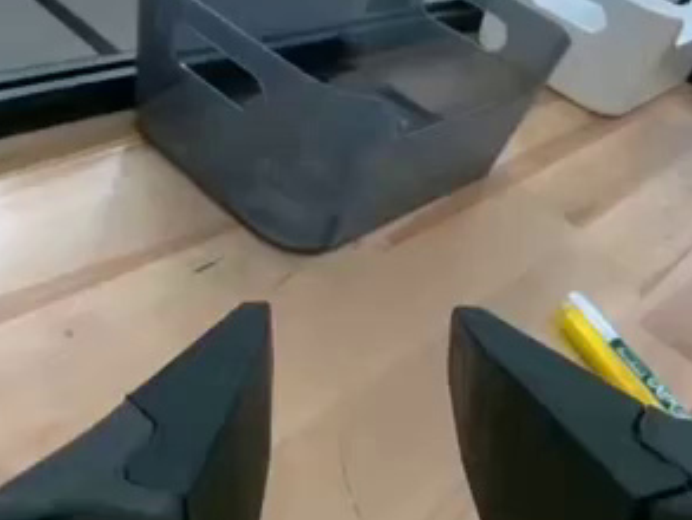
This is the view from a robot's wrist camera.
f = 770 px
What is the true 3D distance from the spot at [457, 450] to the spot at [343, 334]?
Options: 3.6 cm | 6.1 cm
6.1 cm
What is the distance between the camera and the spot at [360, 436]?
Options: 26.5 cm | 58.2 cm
26.5 cm
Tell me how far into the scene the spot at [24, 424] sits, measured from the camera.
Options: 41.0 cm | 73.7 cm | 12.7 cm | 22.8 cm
22.8 cm
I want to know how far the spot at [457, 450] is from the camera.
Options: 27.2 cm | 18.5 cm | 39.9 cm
27.2 cm
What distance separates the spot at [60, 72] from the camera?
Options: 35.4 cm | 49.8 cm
35.4 cm
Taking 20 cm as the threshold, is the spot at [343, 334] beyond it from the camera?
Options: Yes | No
Yes
